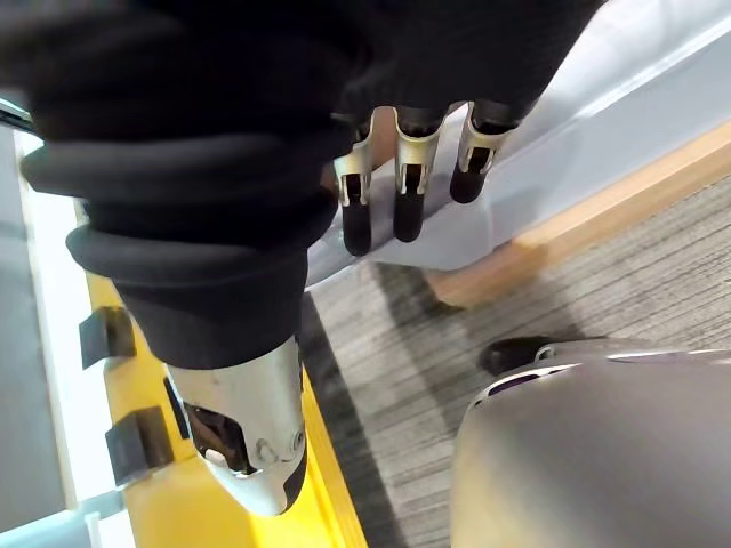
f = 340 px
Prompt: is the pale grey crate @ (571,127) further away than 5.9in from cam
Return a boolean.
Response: True

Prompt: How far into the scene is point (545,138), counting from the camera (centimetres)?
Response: 19.7cm

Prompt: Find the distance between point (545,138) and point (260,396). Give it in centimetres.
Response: 20.6cm

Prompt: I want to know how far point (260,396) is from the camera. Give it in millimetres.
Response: 83mm

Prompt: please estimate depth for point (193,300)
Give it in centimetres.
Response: 6.5cm

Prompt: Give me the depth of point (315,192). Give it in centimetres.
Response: 6.3cm

